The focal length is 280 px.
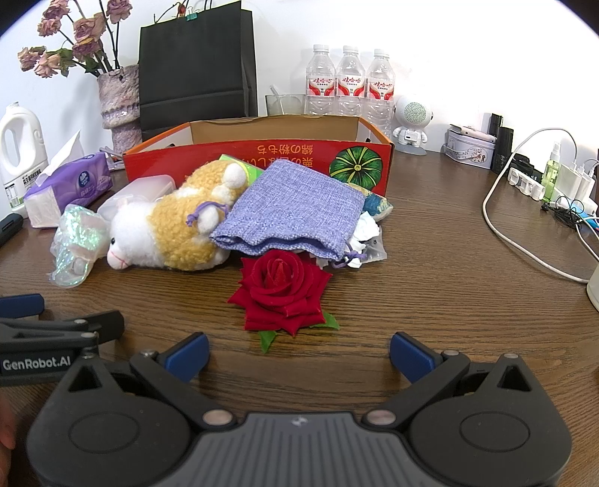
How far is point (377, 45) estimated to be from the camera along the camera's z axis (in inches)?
17.21

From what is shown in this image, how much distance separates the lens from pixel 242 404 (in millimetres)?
127

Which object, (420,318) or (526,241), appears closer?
(420,318)

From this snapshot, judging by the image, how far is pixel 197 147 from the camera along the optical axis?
0.888 ft

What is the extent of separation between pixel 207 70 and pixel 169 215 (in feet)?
1.430

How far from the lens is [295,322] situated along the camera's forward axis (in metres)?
0.154

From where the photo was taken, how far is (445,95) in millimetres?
480

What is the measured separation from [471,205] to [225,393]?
0.364 meters

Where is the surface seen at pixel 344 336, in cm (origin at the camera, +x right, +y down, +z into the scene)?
(2.6, 3.9, 16.1)

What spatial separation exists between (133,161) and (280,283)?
0.268m

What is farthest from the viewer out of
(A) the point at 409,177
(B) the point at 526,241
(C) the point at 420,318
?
(A) the point at 409,177

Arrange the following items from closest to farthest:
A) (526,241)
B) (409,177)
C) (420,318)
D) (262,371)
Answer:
(262,371) < (420,318) < (526,241) < (409,177)

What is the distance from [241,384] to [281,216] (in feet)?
0.357

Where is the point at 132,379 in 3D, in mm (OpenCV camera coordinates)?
(-54, 35, 72)

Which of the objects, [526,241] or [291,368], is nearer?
[291,368]

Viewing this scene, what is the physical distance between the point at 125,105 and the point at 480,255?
2.350ft

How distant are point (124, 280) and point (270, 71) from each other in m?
0.548

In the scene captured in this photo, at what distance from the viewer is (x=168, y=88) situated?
43.8 centimetres

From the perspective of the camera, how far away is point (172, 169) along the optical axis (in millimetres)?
285

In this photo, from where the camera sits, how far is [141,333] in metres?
0.158

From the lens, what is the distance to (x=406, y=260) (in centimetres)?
22.0

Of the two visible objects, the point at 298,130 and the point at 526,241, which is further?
the point at 298,130

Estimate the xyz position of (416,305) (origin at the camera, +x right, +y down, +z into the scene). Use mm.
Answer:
(79, 24, 181)
